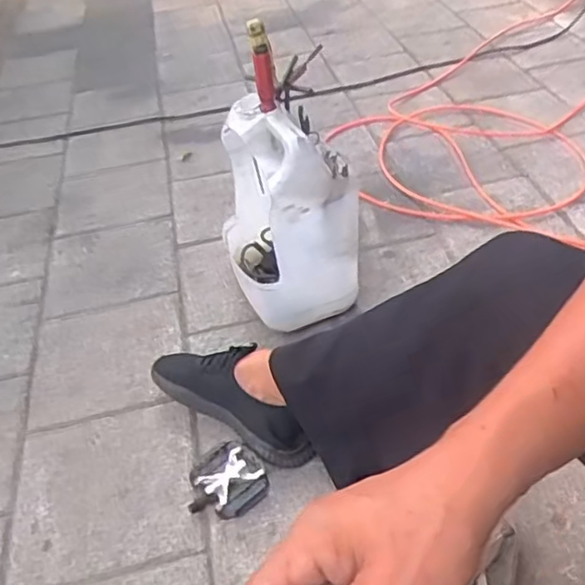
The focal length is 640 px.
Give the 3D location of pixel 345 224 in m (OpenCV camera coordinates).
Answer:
(0.082, -0.105, 0.975)

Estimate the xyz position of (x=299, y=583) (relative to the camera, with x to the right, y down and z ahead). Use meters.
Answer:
(0.004, 0.143, 0.317)

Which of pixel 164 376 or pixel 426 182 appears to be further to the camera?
pixel 426 182

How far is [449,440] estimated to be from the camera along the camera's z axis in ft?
1.098

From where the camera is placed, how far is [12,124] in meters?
1.661

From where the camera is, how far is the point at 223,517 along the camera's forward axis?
82.7 cm

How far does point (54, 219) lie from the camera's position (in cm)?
133.7

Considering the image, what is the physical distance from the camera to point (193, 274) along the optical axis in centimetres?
119.3

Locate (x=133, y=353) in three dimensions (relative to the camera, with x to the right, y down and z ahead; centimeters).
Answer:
(-25.9, 9.9, 105.8)

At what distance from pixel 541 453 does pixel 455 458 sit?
44 millimetres

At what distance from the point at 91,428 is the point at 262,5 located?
66.02 inches

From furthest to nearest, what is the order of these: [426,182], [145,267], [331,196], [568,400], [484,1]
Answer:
[484,1]
[426,182]
[145,267]
[331,196]
[568,400]

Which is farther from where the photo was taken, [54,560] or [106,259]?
[106,259]

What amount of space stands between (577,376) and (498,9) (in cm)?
203.7

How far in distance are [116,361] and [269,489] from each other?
0.358 metres

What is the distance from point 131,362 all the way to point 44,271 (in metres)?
0.307

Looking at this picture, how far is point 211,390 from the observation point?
893 millimetres

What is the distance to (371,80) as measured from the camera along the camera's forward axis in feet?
5.626

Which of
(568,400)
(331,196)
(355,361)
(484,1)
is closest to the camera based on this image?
(568,400)

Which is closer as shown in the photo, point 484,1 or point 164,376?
point 164,376

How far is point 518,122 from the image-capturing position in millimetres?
1472

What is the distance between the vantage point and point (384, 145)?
57.16 inches

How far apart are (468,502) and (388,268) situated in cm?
86.9
